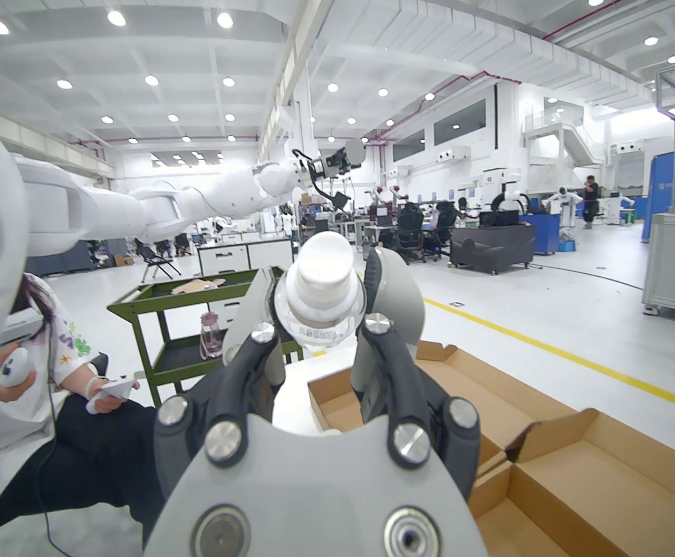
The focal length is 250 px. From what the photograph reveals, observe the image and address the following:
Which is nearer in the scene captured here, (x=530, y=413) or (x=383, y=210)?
(x=530, y=413)

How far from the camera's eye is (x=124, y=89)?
4.583 meters

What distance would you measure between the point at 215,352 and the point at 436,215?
4.292 m

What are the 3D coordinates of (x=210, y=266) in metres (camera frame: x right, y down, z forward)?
(-0.935, -0.003, 2.008)

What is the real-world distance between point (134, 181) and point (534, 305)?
348.69 inches

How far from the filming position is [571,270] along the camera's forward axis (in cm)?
293.7

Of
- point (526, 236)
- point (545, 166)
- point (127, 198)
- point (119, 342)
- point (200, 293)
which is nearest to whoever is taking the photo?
point (127, 198)

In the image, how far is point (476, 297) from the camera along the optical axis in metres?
2.542

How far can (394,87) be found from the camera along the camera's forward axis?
5177 mm

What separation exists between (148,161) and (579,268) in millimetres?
9331

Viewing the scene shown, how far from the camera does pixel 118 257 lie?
5606 millimetres

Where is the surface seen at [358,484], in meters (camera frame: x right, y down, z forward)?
(0.006, 0.045, 0.050)

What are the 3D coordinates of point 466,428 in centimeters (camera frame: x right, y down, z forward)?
(3.6, 4.2, 6.3)

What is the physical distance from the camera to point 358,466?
53mm

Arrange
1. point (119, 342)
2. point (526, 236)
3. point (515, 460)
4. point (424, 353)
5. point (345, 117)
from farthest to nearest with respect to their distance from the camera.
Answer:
point (345, 117) > point (526, 236) > point (119, 342) > point (424, 353) > point (515, 460)

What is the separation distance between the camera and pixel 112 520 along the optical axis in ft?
1.827

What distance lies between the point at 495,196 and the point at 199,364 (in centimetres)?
389.3

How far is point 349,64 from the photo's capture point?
4.349m

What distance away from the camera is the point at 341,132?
6.970m

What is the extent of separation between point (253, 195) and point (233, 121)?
23.295ft

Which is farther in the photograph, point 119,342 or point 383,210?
point 383,210

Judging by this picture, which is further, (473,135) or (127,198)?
(473,135)

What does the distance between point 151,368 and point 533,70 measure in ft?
19.113
